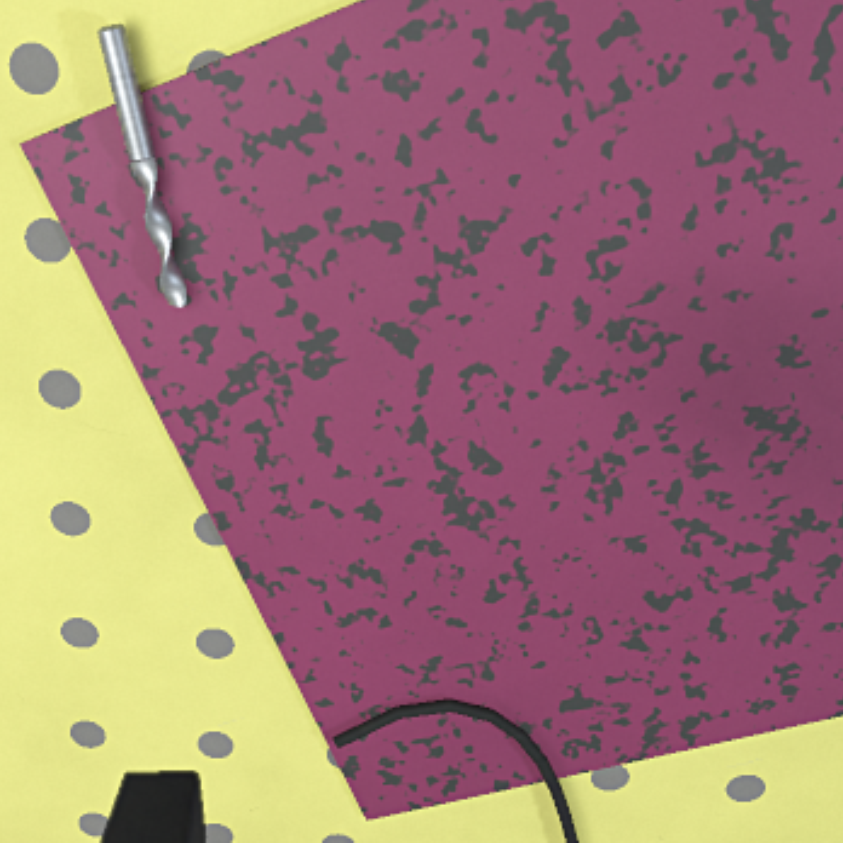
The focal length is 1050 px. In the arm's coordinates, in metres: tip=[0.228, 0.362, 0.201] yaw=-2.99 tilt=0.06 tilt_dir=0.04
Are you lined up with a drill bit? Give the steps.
Drill bit: pixel (141, 153)
Where the gripper would land: (447, 264)
Gap right in the image ≈ -0.069 m
Gap up in the image ≈ 0.029 m
Image right, in the arm's axes = (cos(yaw), sin(yaw)) = (cos(-2.99), sin(-2.99)) = (-0.989, -0.151)
Image up, in the arm's axes = (-sin(yaw), cos(yaw)) = (0.151, -0.989)
Move = gap right · image right + gap up · image up = -0.069 · (-0.989, -0.151) + 0.029 · (0.151, -0.989) = (0.073, -0.018) m
Target = tip + move = (0.228, 0.362) + (0.073, -0.018) = (0.301, 0.344) m
Distance to move = √(0.073² + (-0.018)²) = 0.075 m
Lined up (within 0.02 m)? 0.075 ≥ 0.02, so no
